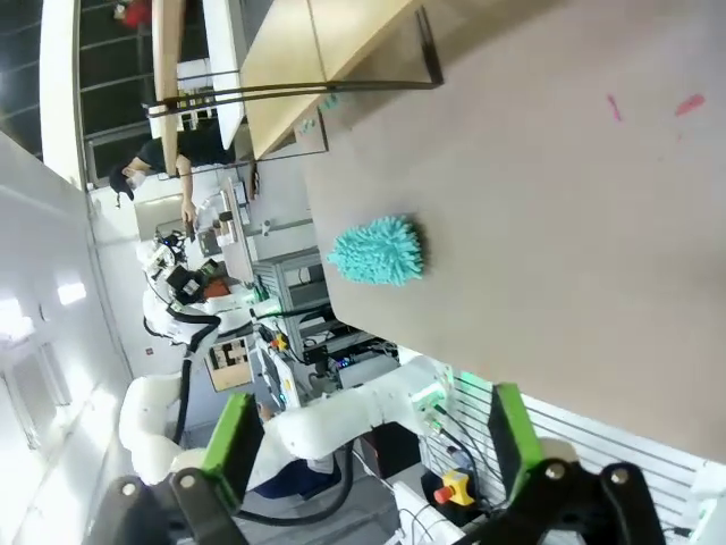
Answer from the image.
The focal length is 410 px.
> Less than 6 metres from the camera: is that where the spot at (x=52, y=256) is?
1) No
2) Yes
2) Yes
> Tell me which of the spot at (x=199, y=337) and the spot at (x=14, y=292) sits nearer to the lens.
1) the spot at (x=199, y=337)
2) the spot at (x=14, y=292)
1) the spot at (x=199, y=337)
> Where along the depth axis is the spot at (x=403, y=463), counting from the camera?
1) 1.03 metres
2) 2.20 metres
2) 2.20 metres
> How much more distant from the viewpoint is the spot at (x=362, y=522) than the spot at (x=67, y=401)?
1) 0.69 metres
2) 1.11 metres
2) 1.11 metres
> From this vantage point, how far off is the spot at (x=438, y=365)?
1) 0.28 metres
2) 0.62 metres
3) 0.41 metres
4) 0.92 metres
4) 0.92 metres
